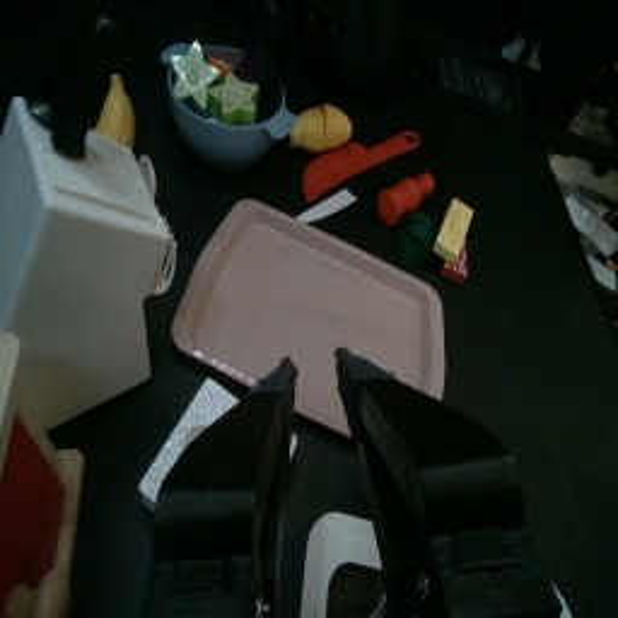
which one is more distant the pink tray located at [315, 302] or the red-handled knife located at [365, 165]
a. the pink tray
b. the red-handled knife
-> b. the red-handled knife
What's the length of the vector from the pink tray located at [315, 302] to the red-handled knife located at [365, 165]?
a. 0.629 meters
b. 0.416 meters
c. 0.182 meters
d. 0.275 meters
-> c. 0.182 meters
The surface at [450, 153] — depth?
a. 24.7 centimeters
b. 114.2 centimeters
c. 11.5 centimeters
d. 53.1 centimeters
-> d. 53.1 centimeters
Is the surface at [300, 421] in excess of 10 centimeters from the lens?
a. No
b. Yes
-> b. Yes
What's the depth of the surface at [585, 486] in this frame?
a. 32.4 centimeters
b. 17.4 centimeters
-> a. 32.4 centimeters
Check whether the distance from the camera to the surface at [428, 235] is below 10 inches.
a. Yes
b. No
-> b. No
